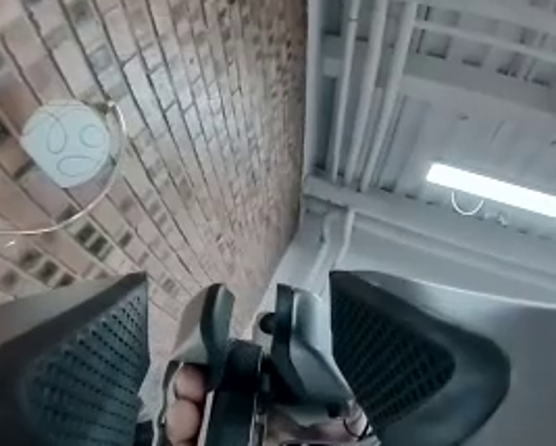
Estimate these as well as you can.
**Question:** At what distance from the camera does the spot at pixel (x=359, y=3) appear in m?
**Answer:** 1.34 m

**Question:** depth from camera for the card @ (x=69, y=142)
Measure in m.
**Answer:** 0.37 m

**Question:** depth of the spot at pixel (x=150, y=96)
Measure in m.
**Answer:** 0.67 m

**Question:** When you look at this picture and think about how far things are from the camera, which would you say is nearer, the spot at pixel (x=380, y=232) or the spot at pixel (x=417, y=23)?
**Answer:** the spot at pixel (x=417, y=23)

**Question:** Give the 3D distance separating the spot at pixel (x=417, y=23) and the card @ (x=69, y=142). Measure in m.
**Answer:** 1.86 m

